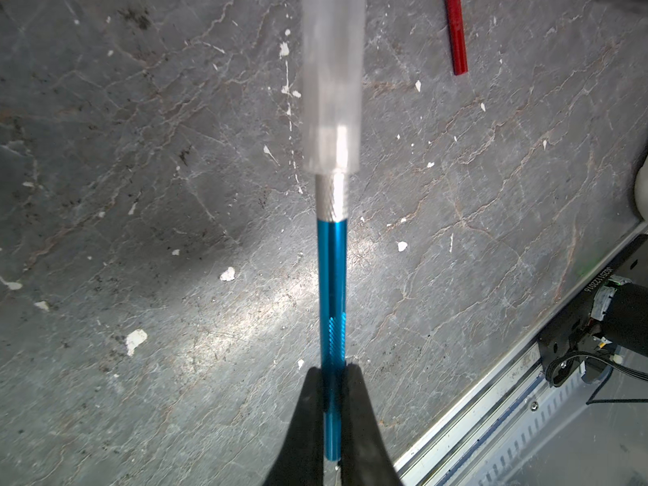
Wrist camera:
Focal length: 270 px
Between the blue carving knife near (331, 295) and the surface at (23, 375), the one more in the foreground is the blue carving knife near (331, 295).
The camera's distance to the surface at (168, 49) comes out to 12.0 cm.
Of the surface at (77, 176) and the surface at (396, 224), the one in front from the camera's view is the surface at (77, 176).
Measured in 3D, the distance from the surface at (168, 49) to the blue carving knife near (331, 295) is 12.5 cm.
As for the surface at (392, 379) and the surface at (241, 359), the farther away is the surface at (392, 379).
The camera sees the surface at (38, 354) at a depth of 12.7 cm.
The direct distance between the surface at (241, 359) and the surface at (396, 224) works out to 12.4 cm.
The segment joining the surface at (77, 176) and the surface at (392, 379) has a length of 21.9 cm.
